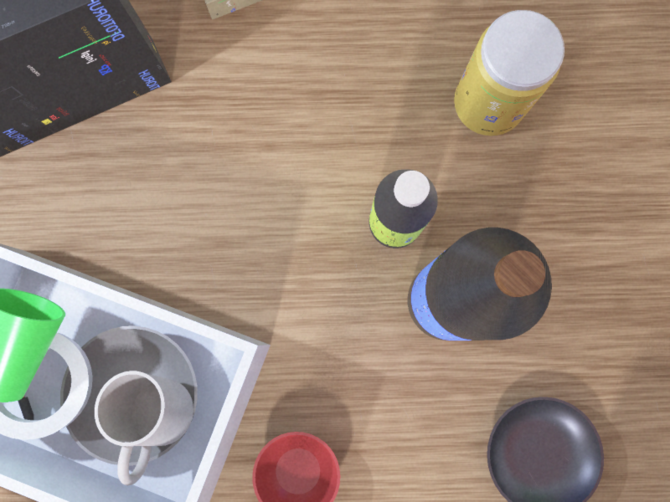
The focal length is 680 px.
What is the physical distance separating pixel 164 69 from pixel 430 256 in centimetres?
36.7

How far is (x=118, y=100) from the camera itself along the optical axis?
77.3 centimetres

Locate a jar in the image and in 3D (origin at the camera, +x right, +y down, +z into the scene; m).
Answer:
(508, 72), at (0.163, -0.167, 0.632)

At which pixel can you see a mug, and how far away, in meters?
(139,413), 0.698 meters

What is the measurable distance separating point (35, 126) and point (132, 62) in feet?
0.455

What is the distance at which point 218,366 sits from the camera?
0.742m

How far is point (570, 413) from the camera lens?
0.722 m

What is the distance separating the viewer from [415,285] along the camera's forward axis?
2.243ft

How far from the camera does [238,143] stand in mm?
778

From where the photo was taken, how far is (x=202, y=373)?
74.1 centimetres

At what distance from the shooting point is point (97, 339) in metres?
0.707

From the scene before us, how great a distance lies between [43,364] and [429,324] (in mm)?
425

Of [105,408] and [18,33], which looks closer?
[18,33]

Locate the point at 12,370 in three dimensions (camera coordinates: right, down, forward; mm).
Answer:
(-294, 109, 615)

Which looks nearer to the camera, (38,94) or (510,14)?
(510,14)

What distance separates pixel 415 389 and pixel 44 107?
1.641 feet

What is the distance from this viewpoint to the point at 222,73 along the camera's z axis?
2.590ft

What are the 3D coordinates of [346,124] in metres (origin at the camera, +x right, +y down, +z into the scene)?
(0.013, -0.147, 0.781)
